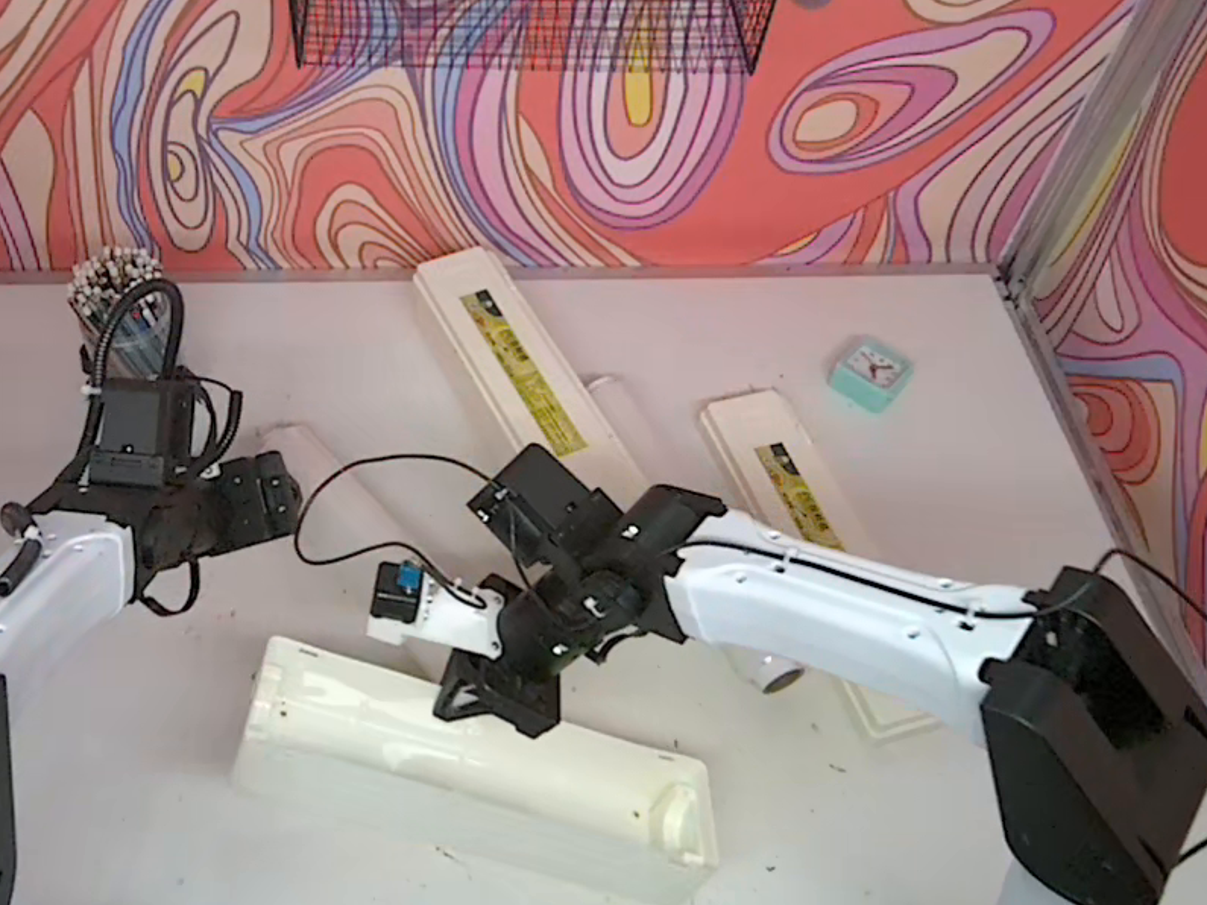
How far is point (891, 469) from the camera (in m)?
1.078
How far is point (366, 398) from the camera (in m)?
1.023
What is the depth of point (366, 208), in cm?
119.8
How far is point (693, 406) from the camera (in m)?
1.100
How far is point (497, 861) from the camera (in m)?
0.839
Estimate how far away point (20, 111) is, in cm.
110.2
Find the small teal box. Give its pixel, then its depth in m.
(869, 375), 1.112 m
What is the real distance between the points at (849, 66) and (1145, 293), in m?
0.353
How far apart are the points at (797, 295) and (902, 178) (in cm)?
16.1
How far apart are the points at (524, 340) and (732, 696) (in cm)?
36.7
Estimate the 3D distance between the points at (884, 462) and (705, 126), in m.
0.382
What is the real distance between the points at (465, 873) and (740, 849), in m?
0.210
